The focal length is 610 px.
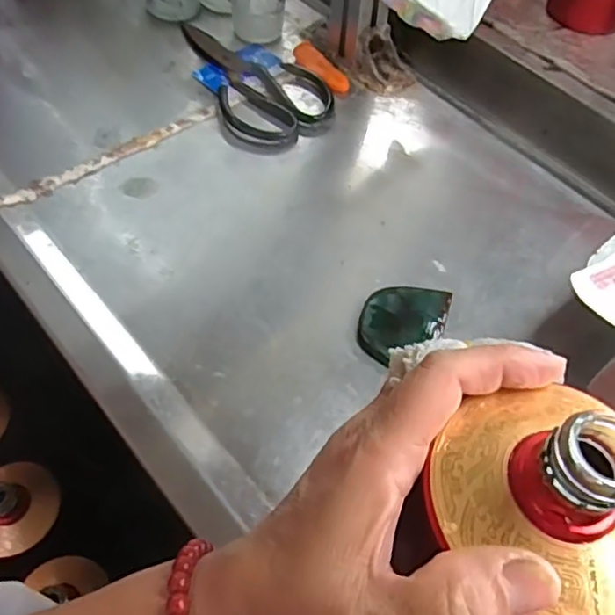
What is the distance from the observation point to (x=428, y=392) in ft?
0.656

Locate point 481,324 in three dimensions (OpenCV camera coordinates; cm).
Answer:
(12.6, 1.2, 44.3)

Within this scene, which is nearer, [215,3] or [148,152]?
[148,152]

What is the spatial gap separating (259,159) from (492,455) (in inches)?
15.91

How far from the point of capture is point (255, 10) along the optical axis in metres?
0.638

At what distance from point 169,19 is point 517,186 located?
0.397 metres

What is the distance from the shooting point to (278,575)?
0.192 metres

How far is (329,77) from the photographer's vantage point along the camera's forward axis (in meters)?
0.597

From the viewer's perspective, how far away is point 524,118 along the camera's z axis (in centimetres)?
60.2

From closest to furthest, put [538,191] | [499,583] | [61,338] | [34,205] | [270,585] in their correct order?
1. [499,583]
2. [270,585]
3. [61,338]
4. [34,205]
5. [538,191]

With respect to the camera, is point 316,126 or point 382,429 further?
point 316,126

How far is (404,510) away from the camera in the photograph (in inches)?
7.82

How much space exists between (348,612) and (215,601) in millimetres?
54

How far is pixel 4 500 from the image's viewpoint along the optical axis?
49.8 cm

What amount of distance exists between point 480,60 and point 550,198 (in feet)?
0.607

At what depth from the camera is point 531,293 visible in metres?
0.466

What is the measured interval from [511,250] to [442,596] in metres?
0.373

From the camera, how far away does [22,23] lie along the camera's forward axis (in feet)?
2.039

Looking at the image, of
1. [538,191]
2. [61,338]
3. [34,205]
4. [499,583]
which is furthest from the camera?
[538,191]

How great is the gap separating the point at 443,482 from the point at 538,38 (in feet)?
1.851

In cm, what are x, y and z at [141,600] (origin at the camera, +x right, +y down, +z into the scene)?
(-5.9, 10.4, 21.8)

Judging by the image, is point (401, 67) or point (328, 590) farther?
point (401, 67)

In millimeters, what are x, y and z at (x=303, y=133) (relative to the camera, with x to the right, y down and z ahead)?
(-4, -160, 563)
